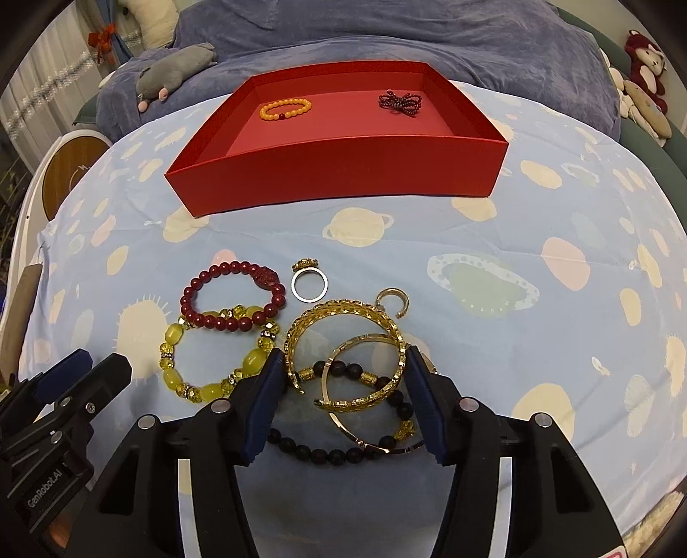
Is the bed sheet at pixel (472,258) in excess of 10 cm from the lens? Return a boolean. true
From where the camera sits, does the red box at pixel (335,172) lie nearer than the point at (268,346)? Return a boolean. false
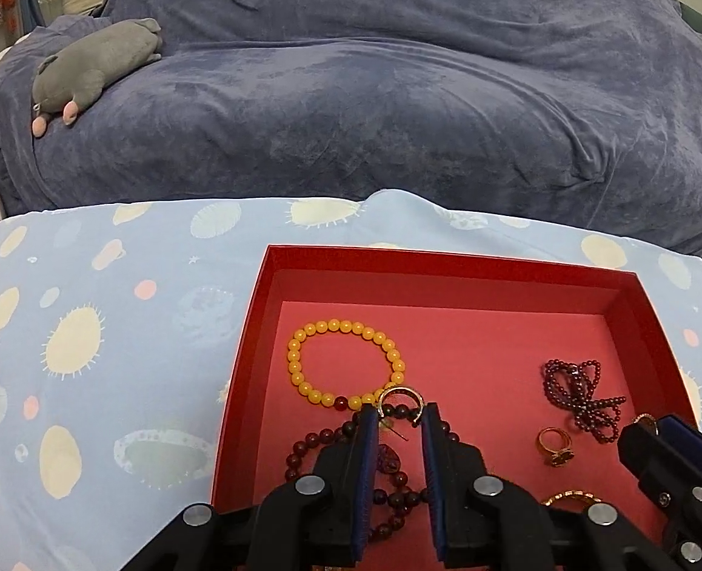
Is the point at (413,8) in excess of 190 cm from the lens? Return a boolean. false
From where the camera sits, does the point at (446,241) lie nearer than the point at (521,383)? Return a boolean. false
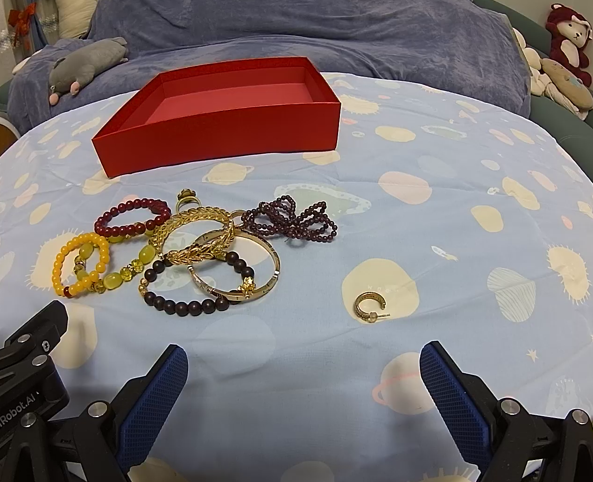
Is the point at (522,339) in excess of 7.7 cm from the lens? Return a boolean. true
From where the camera sits, does the point at (279,427) lie nearer than the small gold earring at pixel (368,308)? Return a boolean. true
